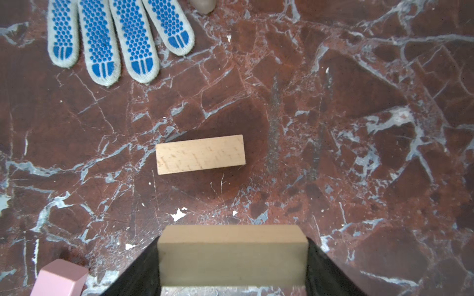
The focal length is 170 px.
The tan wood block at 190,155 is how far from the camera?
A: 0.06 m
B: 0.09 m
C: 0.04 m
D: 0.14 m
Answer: D: 0.14 m
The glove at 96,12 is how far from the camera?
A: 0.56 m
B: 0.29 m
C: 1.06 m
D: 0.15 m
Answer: D: 0.15 m
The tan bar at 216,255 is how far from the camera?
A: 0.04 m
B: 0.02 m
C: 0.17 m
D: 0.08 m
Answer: D: 0.08 m
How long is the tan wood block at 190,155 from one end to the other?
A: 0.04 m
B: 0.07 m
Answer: B: 0.07 m
